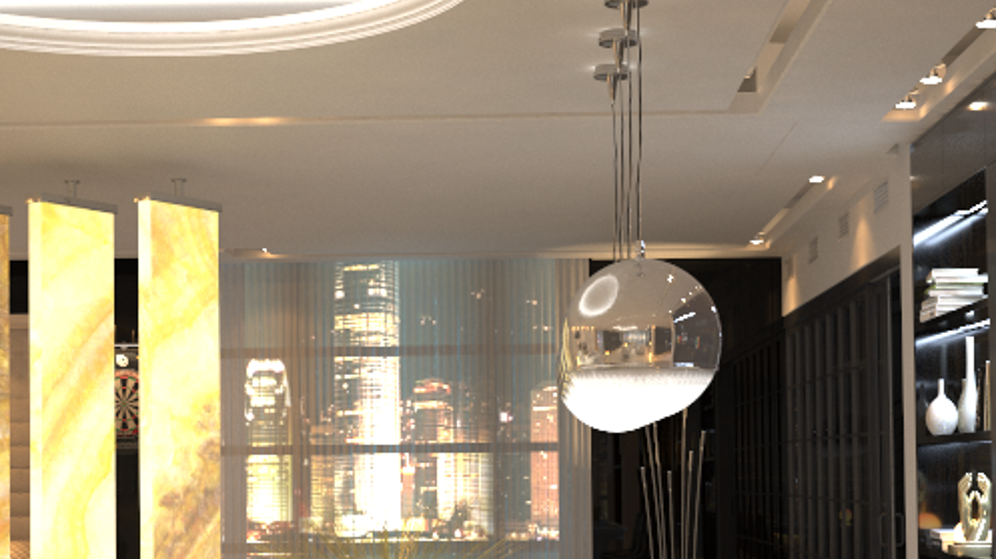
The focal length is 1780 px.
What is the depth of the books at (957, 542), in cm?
718.8
